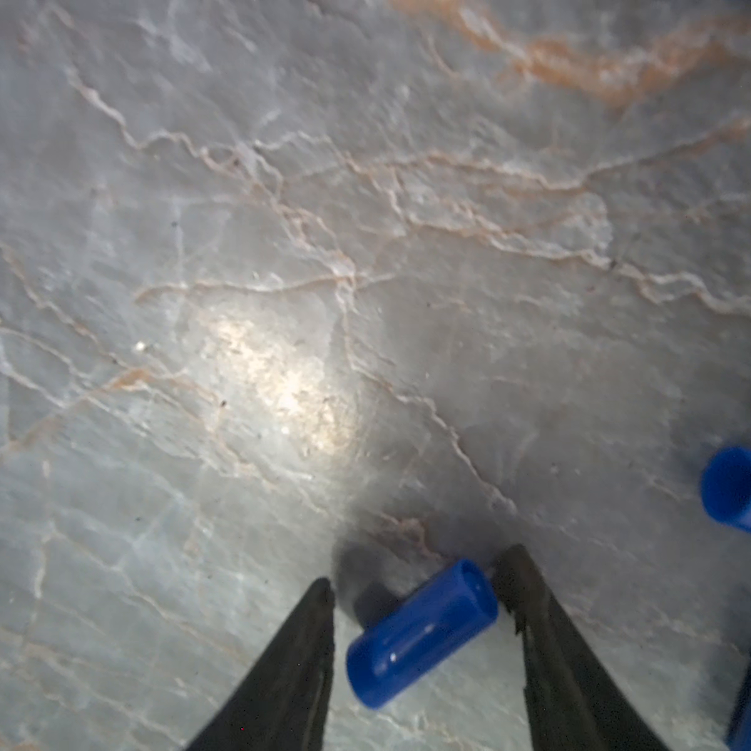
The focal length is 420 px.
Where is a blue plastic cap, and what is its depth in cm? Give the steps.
Location: (450, 608)
Opposite edges: (350, 684), (488, 581)
Size in pixels = sqrt((488 - 350)**2 + (684 - 581)**2) = 172 px
Physical size ~ 3.5 cm
Depth = focal length * physical size / size in pixels = 420 * 3.5 / 172 = 8.5 cm
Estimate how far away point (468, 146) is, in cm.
7.6
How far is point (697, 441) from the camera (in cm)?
8.5
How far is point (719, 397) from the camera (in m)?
0.08
